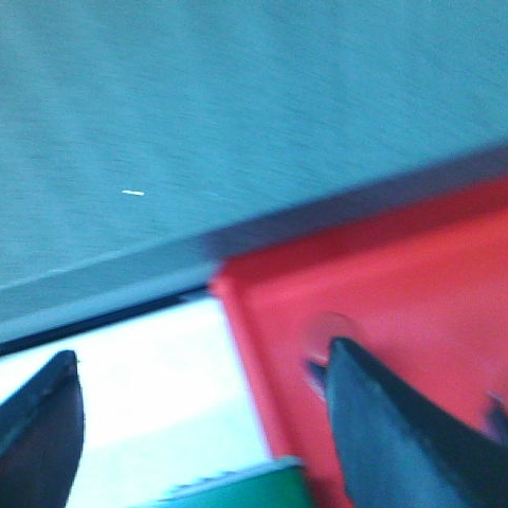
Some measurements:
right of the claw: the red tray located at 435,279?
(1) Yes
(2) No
(1)
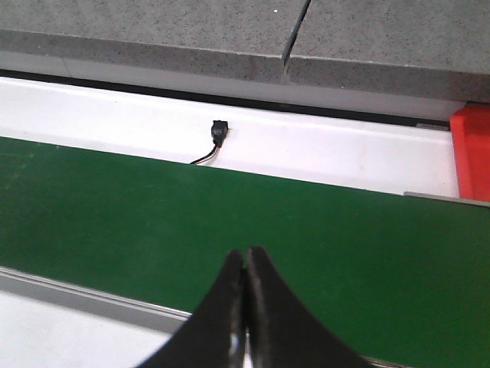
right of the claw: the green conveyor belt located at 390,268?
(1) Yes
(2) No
(1)
